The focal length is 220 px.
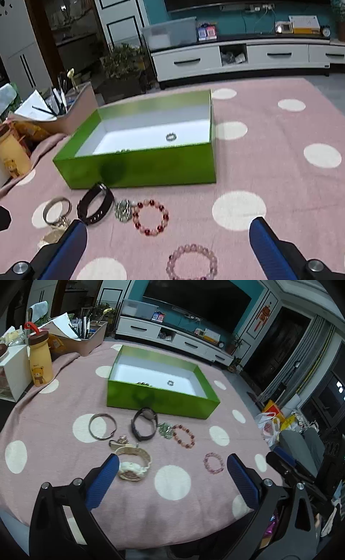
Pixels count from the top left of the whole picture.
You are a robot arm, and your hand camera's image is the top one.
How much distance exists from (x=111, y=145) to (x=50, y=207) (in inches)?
7.87

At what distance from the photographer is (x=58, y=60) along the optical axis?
259.1 cm

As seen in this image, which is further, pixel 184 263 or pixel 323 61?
pixel 323 61

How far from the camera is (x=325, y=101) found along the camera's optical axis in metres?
0.473

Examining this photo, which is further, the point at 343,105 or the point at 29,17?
the point at 29,17

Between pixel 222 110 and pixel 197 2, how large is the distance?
1.794 meters

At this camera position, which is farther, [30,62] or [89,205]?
[30,62]

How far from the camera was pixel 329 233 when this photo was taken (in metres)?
0.205

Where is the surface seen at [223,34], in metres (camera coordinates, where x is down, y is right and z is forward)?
(-1.062, 0.508, 2.007)

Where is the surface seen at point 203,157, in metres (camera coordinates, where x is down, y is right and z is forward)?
(0.024, 0.042, 0.304)

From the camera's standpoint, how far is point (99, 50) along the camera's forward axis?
3.757m

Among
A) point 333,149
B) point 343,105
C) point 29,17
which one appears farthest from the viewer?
point 29,17

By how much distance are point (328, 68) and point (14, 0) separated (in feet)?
12.040

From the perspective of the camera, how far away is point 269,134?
405 mm

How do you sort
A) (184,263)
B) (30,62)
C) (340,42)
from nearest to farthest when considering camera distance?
(184,263) → (340,42) → (30,62)

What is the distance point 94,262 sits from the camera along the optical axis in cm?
24.8

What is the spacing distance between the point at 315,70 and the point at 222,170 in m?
2.042

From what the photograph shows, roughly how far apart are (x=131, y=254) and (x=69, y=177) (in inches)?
7.75

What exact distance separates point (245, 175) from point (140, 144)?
0.234 metres

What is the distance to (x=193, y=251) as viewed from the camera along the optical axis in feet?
0.781

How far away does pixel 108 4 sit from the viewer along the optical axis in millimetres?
1927

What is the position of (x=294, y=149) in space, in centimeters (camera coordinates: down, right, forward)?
(1.2, 21.6, 35.1)

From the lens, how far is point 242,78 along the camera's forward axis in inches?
76.41
